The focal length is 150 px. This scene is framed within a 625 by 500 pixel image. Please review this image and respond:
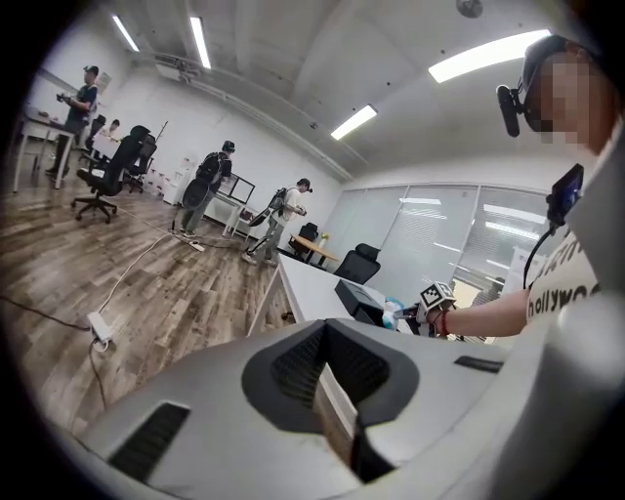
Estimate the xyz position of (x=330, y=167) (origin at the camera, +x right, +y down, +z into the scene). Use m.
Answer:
(0.350, -2.250, 3.903)

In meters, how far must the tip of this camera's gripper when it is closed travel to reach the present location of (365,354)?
0.050

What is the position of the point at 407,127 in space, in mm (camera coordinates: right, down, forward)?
(1793, -2388, 2199)

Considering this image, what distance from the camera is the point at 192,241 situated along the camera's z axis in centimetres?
175.7

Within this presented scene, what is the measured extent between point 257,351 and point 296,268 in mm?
722

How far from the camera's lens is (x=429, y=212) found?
5.620 ft

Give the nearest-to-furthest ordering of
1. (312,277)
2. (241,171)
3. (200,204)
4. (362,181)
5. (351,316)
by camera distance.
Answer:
(351,316)
(312,277)
(200,204)
(241,171)
(362,181)

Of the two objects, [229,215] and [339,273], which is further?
[229,215]

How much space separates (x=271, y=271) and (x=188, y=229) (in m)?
1.547

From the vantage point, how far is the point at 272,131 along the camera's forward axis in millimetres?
3048

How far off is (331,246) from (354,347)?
333.3cm

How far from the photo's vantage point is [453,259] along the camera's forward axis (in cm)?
125.1

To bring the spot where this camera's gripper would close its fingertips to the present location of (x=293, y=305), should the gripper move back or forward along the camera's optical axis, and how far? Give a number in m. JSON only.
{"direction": "forward", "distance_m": 0.352}

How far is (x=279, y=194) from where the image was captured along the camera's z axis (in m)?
2.321

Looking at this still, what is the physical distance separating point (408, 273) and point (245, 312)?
1.875 meters

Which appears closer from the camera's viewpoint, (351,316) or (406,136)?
(351,316)

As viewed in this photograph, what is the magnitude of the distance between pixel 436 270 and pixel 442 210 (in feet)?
2.643

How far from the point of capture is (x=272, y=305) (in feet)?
5.182

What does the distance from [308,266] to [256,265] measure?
5.725 ft

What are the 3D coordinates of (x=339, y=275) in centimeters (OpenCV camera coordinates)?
(25.8, 36.5, 176.9)

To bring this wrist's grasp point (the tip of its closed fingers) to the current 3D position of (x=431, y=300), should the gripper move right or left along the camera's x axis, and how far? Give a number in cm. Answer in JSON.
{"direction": "right", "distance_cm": 29.6}

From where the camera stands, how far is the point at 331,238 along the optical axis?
3531mm

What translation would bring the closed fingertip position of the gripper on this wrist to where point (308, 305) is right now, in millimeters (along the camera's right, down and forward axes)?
(-40, 135, 339)

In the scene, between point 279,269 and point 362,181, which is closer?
point 279,269

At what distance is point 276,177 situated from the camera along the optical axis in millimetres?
3392

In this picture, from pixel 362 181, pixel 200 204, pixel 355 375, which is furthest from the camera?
pixel 362 181

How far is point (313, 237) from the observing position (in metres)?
3.854
